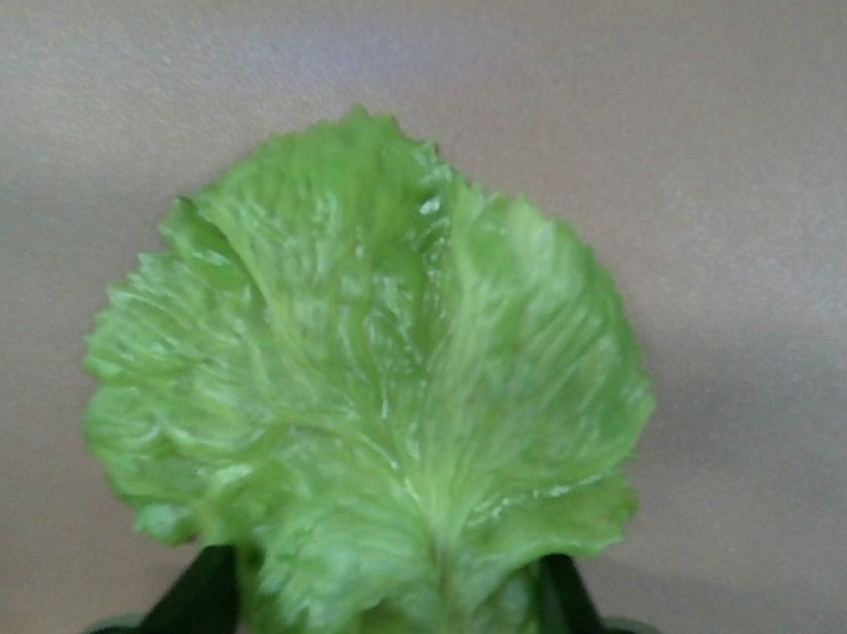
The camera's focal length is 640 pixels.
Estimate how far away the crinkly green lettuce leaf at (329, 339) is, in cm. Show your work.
True span ≈ 11.1 cm
Opposite edges: (217, 182), (536, 630)
Span in the image = √((536 - 217)² + (630 - 182)²) = 550 px
Depth = focal length × true span / span in the image = 640 × 11.1 / 550 = 12.9 cm
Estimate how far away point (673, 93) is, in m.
0.137
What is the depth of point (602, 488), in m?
0.128
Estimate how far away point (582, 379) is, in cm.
12.6
